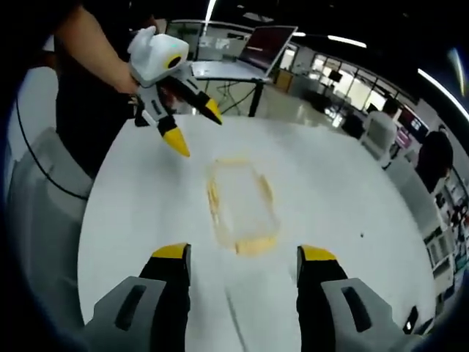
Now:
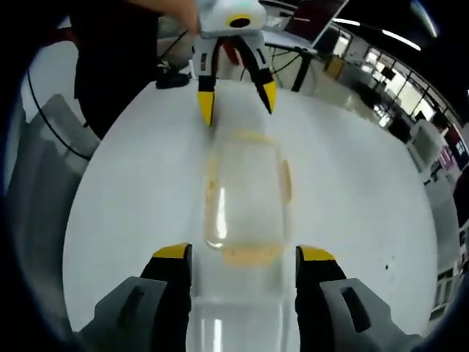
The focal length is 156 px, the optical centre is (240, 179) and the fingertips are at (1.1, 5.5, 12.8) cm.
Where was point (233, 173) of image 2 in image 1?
[226, 191]
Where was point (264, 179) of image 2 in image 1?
[250, 191]
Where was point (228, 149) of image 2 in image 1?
[218, 174]
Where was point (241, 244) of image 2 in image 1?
[247, 238]
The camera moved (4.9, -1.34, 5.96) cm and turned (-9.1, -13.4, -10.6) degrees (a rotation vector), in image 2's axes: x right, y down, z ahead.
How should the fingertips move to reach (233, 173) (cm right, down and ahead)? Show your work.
In image 1: (226, 191)
Lens distortion: small
With the camera's turn undone = (226, 191) rotated by (9.1, 13.4, 10.6) degrees = (263, 167)
Disparity in x = 263 - 233 = 30 px
Pixels from centre = 263 - 240 = 23 px
Depth = (focal length * move right - pixels from centre * move ahead) / disparity = (156 * 4.9 - 23 * 5.96) / 30 = (764.4 - 137.08) / 30 = 627.32 / 30 = 20.9 cm
Right of the camera = (x - centre x) * depth / focal length = (233 - 240) * 20.9 / 156 = -0.9 cm
Down from the camera = (y - centre y) * depth / focal length = (173 - 179) * 20.9 / 156 = -0.8 cm
From the fingertips = (right, down, depth) - fingertips = (-0.9, -0.8, 20.9) - (1.1, 5.5, 12.8) = (-2.0, -6.3, 8.1) cm
Between the fingers? no
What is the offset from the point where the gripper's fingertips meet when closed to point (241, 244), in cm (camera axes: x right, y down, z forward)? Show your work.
In image 1: (247, 238)
Lens distortion: small
With the camera's turn undone = (247, 238) rotated by (9.1, 13.4, 10.6) degrees = (275, 216)
Disparity in x = 275 - 241 = 34 px
Pixels from centre = 275 - 240 = 35 px
Depth = (focal length * move right - pixels from centre * move ahead) / disparity = (156 * 4.9 - 35 * 5.96) / 34 = (764.4 - 208.6) / 34 = 555.8 / 34 = 16.3 cm
Right of the camera ~ 0.1 cm
Down from the camera ~ 7.3 cm
From the fingertips = (right, down, depth) - fingertips = (0.1, 7.3, 16.3) - (1.1, 5.5, 12.8) = (-1.0, 1.8, 3.5) cm
Between the fingers? no
